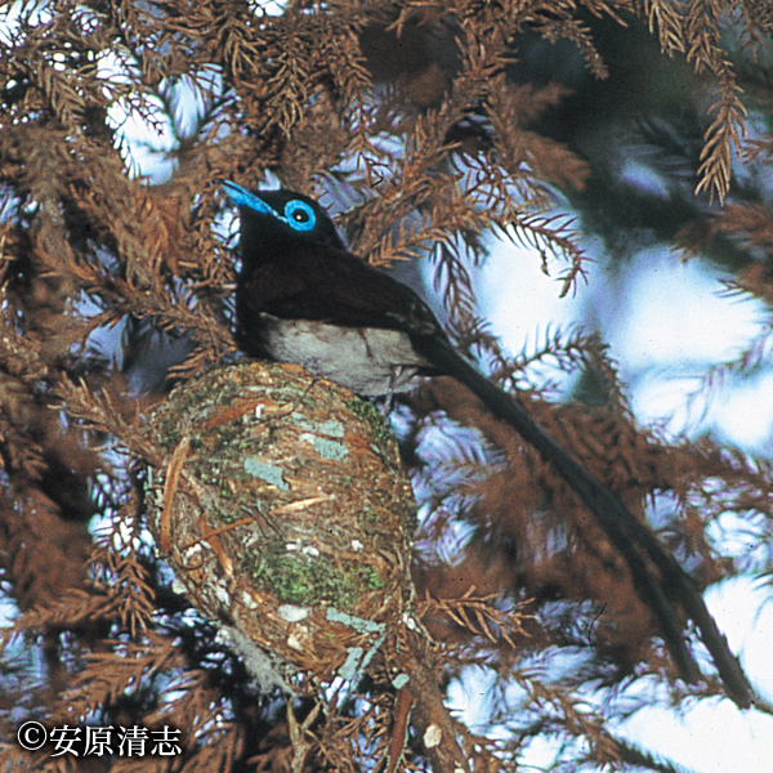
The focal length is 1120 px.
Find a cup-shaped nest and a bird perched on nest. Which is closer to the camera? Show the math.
Cup-shaped nest: pixel (285, 514), depth ≈ 39.2 cm
Bird perched on nest: pixel (397, 360), depth ≈ 44.3 cm
Comparison: 39.2 < 44.3
Closer to the camera: cup-shaped nest
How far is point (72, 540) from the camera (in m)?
0.475
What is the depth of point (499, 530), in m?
0.490
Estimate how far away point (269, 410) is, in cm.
41.3
